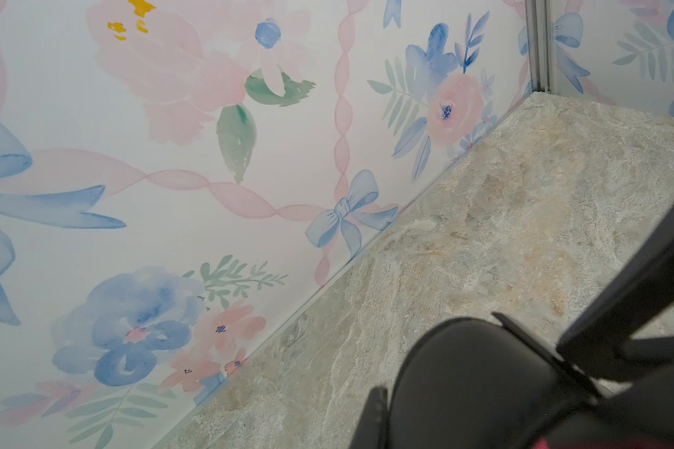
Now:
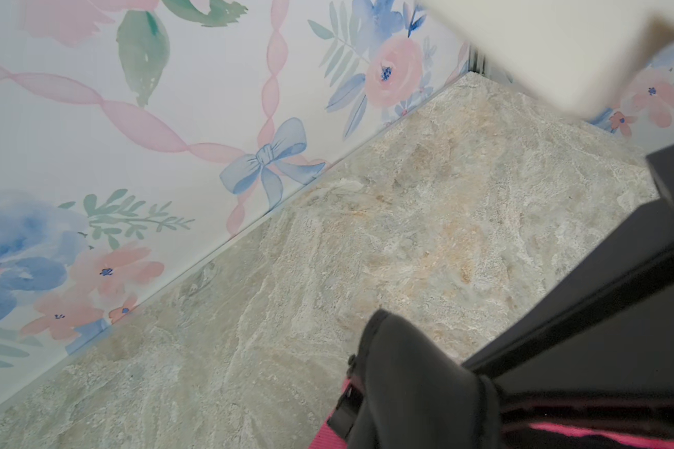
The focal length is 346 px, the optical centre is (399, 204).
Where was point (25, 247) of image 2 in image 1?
[161, 313]
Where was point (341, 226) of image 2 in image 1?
[419, 267]
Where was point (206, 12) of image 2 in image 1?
[282, 94]
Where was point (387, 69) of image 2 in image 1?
[447, 108]
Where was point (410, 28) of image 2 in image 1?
[464, 64]
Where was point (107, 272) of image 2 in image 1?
[221, 329]
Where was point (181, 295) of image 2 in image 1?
[281, 346]
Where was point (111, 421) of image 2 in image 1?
out of view
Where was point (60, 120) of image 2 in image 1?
[180, 204]
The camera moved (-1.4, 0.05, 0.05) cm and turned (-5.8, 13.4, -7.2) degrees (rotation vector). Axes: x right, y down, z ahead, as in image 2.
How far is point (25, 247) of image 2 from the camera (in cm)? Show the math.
Same point in image 1: (161, 313)
Lens distortion: small, but non-square pixels can throw off triangulation
Depth ≈ 36.7 cm
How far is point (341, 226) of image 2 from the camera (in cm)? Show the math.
Same point in image 1: (419, 267)
Lens distortion: small
Corrected for the turn = (419, 267) rotated by (5.8, -13.4, 7.2) degrees = (332, 229)
Disparity in x = 332 − 341 = -9 px, too small to triangulate
Depth ≈ 52.6 cm
